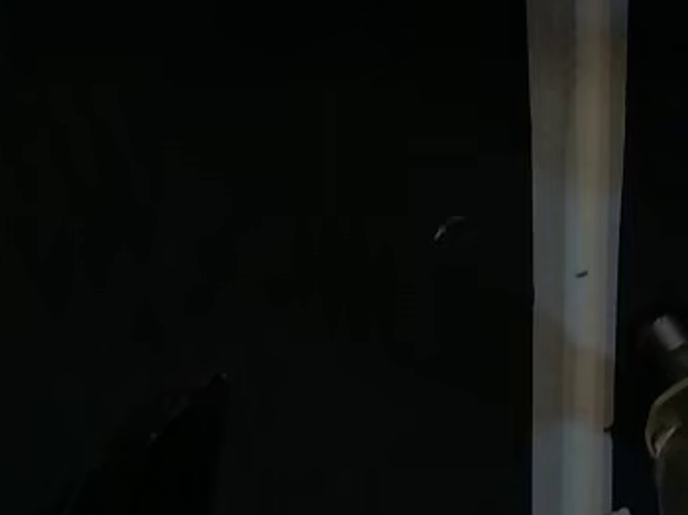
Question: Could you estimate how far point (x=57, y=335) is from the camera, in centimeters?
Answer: 46.1 centimeters

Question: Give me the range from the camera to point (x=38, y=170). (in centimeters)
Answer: 45.2 centimeters

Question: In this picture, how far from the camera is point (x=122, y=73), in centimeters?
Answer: 43.6 centimeters

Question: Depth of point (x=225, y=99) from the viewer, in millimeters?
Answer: 425 millimeters

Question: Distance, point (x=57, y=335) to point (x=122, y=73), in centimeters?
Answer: 14.8 centimeters

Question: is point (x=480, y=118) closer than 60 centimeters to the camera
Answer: Yep

